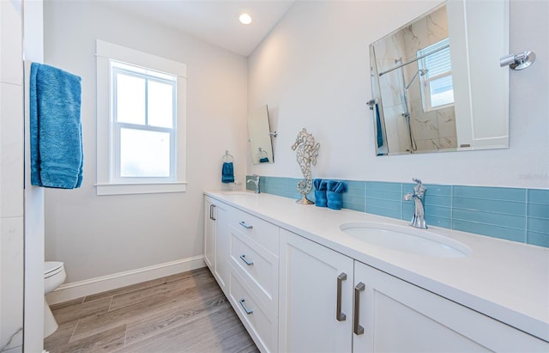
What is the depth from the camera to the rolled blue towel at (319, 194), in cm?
143.5
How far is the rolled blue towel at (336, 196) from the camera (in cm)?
133.3
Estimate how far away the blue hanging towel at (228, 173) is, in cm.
242.6
